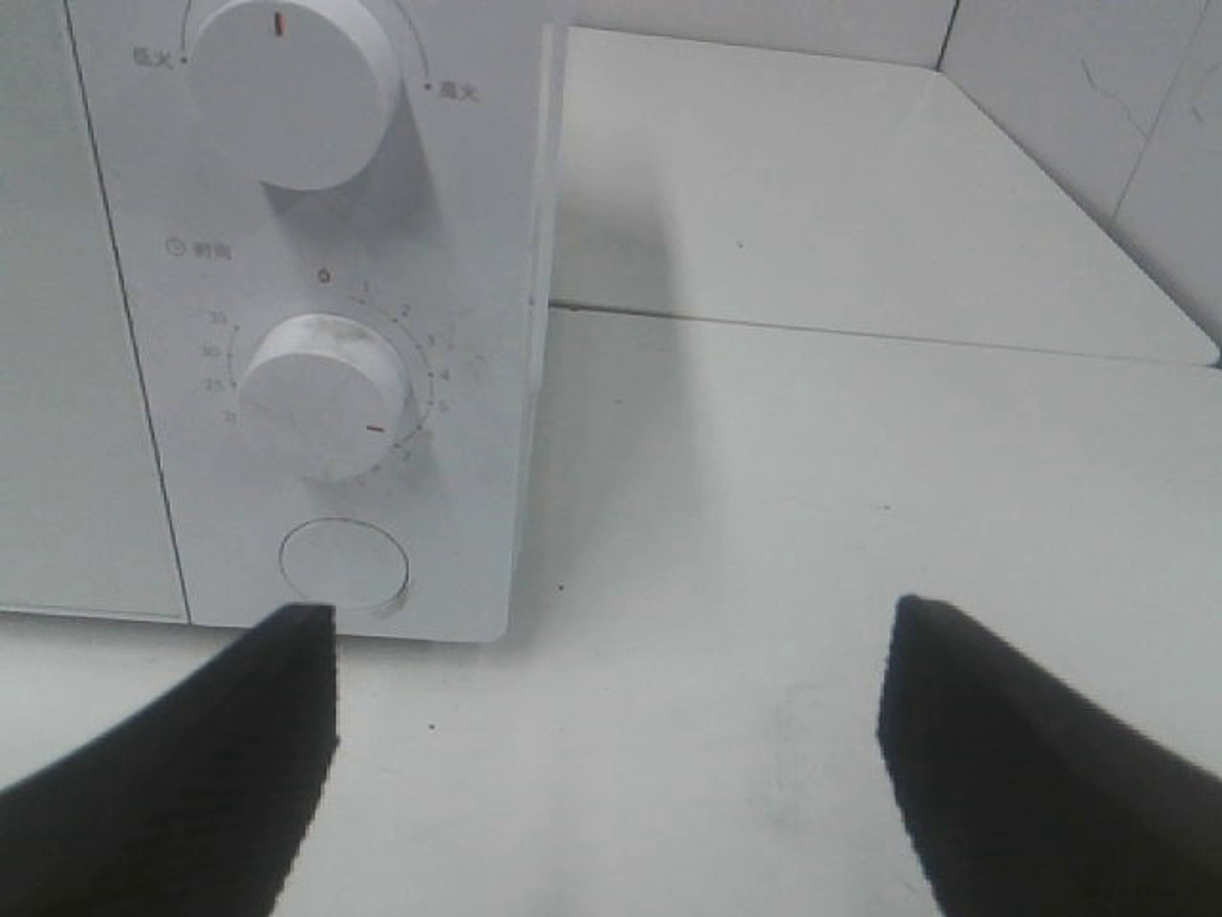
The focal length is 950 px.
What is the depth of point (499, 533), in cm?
26.5
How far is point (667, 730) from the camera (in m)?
0.294
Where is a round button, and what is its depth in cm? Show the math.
Pixel: (337, 562)
Opposite edges: (281, 564), (407, 564)
Apparent size = 407 - 281 = 126 px
Actual size ≈ 3.5 cm
Depth = focal length · actual size / apparent size = 950 · 3.5 / 126 = 26.4 cm
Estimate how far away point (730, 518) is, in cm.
38.2
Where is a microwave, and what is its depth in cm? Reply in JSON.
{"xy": [277, 209], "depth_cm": 20.9}
